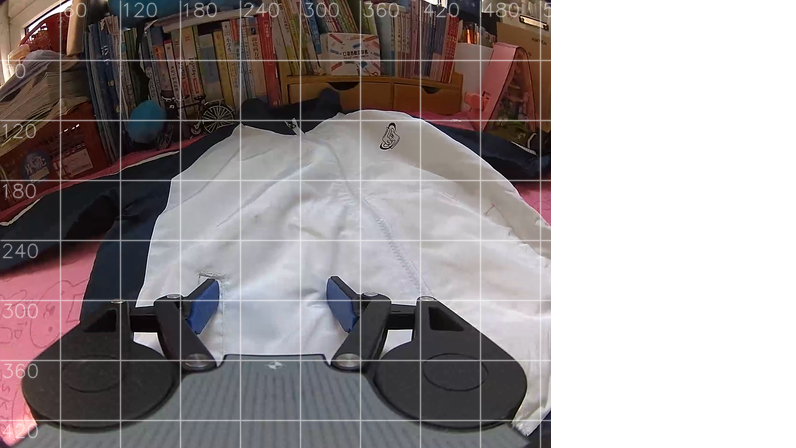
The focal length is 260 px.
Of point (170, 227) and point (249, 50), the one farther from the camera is point (249, 50).
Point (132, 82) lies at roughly 35.9 centimeters from the camera.
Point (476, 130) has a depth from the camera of 41.7 centimeters.
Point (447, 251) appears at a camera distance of 16.6 centimeters.
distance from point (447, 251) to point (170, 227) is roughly 22.8 centimeters
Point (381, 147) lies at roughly 30.9 centimeters from the camera.
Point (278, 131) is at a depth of 38.6 centimeters.
